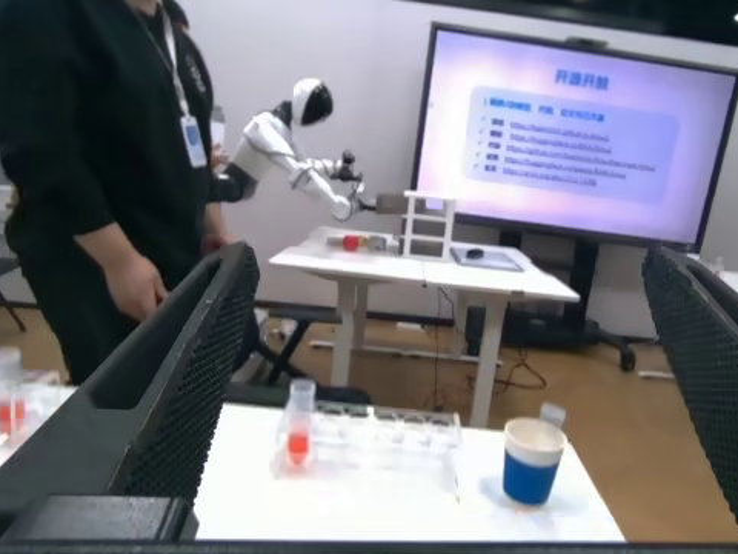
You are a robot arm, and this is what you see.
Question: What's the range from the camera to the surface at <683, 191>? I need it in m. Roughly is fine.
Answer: It's about 2.93 metres away.

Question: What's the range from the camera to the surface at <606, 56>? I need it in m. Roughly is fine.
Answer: It's about 2.81 metres away.

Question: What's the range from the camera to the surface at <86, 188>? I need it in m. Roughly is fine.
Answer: It's about 0.92 metres away.

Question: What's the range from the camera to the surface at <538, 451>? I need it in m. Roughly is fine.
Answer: It's about 0.58 metres away.

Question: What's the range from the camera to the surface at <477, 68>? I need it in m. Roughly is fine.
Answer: It's about 2.92 metres away.

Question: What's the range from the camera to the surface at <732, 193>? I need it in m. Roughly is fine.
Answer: It's about 3.06 metres away.

